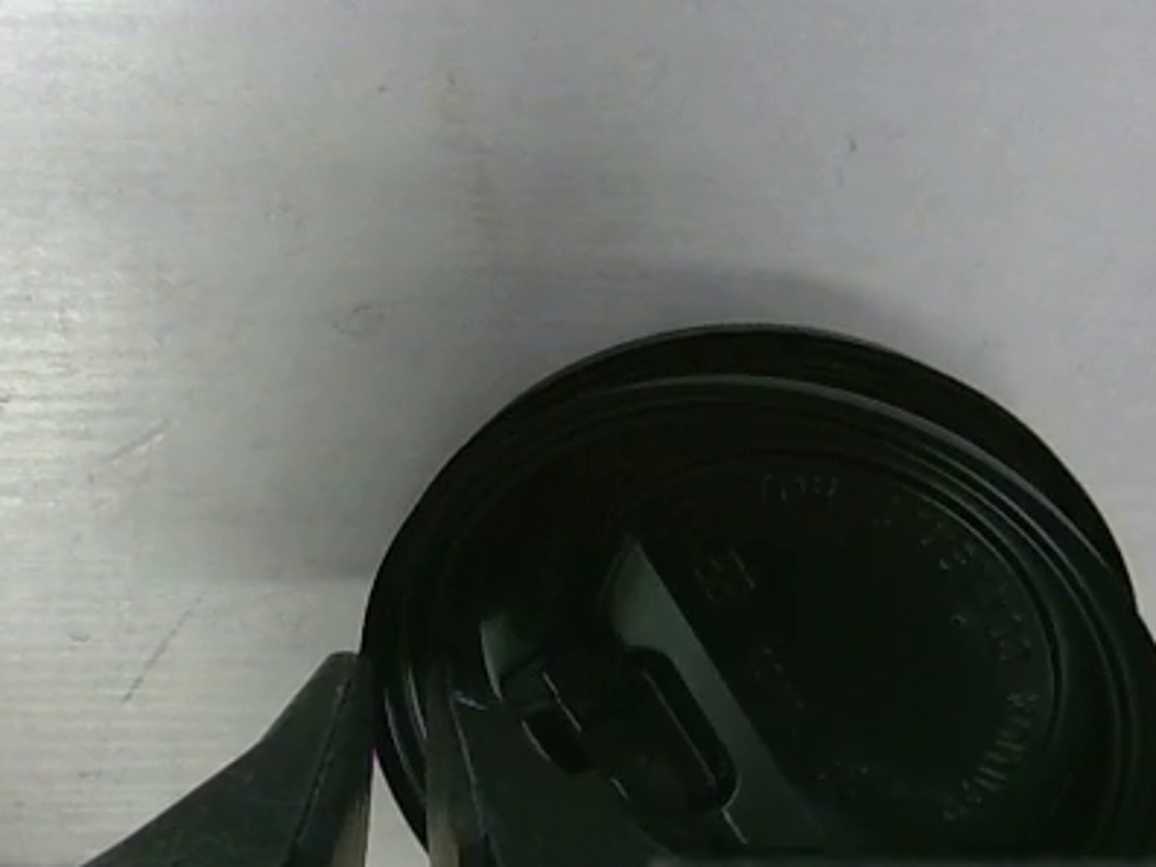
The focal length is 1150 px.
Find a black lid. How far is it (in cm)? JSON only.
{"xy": [777, 585], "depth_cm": 15.3}
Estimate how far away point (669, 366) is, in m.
0.151
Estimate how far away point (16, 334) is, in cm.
14.1
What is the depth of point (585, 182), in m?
0.141
